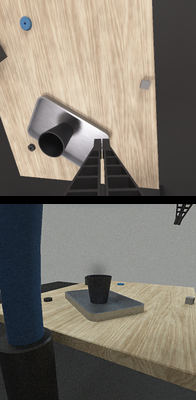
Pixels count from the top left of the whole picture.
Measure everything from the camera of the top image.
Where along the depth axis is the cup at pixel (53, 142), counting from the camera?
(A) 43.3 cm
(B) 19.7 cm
A

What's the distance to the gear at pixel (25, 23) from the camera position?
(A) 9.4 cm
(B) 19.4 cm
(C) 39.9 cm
C

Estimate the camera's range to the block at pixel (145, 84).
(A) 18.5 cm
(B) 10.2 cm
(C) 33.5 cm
C

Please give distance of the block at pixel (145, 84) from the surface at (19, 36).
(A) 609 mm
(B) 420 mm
B

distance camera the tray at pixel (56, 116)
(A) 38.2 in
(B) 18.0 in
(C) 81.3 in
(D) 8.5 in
B

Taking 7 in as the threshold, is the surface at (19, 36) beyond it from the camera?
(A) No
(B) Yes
B

